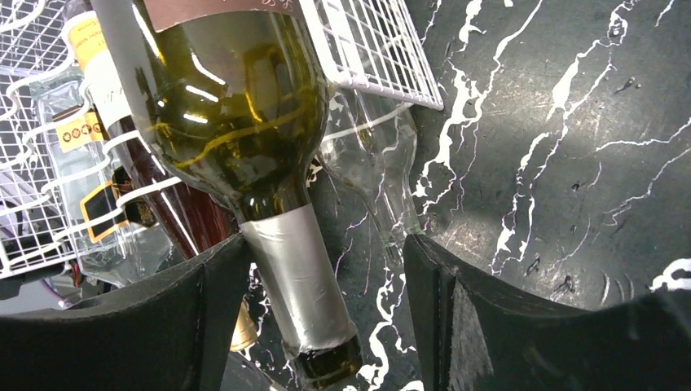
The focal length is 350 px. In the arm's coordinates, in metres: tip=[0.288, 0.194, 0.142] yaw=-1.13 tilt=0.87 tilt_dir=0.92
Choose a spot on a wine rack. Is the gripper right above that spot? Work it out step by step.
Wine rack: at (351, 49)
Where the gripper would land: (327, 240)
Offset right in the picture ≈ 0.015 m
Offset up in the picture ≈ 0.074 m
Picture right, in the arm's axes = (cos(yaw), sin(yaw)) = (cos(-1.13), sin(-1.13)) = (0.427, -0.904)
Picture up, in the arm's axes = (-sin(yaw), cos(yaw)) = (0.904, 0.427)
Move = offset right × picture right + offset up × picture up = 0.015 × (0.427, -0.904) + 0.074 × (0.904, 0.427) = (0.073, 0.018) m
Target = tip + move = (0.288, 0.194) + (0.073, 0.018) = (0.361, 0.212) m
Distance to move = √(0.073² + 0.018²) = 0.075 m
Lined up (within 0.02 m)? 0.075 ≥ 0.02, so no
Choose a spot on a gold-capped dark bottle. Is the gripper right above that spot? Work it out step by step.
Gold-capped dark bottle: at (214, 57)
Where the gripper would land: (327, 240)
Offset right in the picture ≈ -0.014 m
Offset up in the picture ≈ 0.066 m
Picture right, in the arm's axes = (cos(yaw), sin(yaw)) = (cos(-1.13), sin(-1.13)) = (0.427, -0.904)
Picture up, in the arm's axes = (-sin(yaw), cos(yaw)) = (0.904, 0.427)
Move = offset right × picture right + offset up × picture up = -0.014 × (0.427, -0.904) + 0.066 × (0.904, 0.427) = (0.054, 0.041) m
Target = tip + move = (0.288, 0.194) + (0.054, 0.041) = (0.342, 0.235) m
Distance to move = √(0.054² + 0.041²) = 0.068 m
Lined up (within 0.02 m)? 0.068 ≥ 0.02, so no
